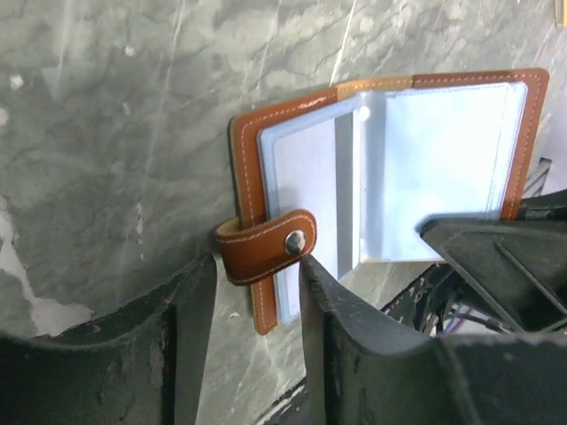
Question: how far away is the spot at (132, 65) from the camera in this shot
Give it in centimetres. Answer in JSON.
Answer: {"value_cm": 10.4}

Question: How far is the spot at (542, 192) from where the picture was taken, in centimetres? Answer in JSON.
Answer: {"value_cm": 62.0}

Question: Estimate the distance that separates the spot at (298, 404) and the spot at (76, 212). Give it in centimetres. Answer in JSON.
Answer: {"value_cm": 21.2}

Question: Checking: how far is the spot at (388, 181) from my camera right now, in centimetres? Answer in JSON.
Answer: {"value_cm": 18.7}

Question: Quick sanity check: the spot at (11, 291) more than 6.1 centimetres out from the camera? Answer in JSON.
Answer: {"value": true}

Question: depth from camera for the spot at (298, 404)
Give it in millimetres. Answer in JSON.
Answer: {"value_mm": 259}

